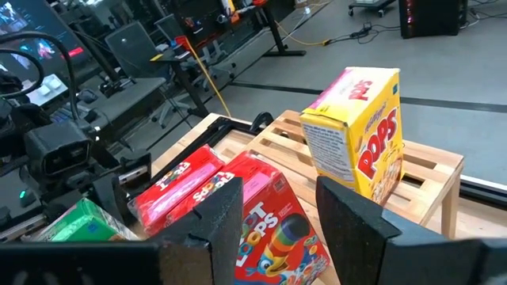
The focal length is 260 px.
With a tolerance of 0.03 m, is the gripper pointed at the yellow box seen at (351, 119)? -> No.
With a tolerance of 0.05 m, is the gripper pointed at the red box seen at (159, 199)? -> No.
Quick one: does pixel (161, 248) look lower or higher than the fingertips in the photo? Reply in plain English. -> Pixel (161, 248) is lower in the photo.
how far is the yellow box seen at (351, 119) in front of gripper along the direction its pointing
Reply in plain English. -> Approx. 0.065 m.
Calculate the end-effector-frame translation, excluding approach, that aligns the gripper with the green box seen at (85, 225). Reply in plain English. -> Move 0.150 m to the left and 0.079 m down to align with the green box seen at (85, 225).
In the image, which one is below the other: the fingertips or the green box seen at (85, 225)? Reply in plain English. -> In the image, the green box seen at (85, 225) is below the fingertips.
